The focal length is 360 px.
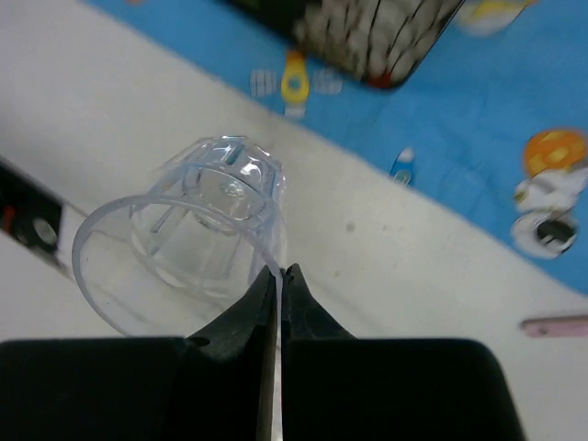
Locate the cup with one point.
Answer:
[189,216]

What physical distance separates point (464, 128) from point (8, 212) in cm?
50.0

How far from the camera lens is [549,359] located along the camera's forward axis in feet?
0.922

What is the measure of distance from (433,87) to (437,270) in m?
0.136

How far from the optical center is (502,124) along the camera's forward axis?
0.224 m

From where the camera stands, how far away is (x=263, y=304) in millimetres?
98

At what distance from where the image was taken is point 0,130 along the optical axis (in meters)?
0.381

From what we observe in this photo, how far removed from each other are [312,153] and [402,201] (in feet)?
0.250

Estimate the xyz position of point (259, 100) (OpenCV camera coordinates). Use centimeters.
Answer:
(-2.7, -9.2, 27.4)

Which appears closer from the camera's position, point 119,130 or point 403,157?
point 403,157

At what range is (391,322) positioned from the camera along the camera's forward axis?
31.5 cm

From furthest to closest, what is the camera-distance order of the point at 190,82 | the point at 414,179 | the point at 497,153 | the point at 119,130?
1. the point at 119,130
2. the point at 190,82
3. the point at 414,179
4. the point at 497,153

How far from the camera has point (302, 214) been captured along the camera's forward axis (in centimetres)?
30.1

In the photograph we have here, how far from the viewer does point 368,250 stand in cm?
29.5

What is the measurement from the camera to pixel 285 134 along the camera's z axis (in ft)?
0.912

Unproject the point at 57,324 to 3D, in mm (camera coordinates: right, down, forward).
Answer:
(-330, 141, 497)

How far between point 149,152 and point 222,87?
0.100 meters

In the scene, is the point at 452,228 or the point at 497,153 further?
the point at 452,228
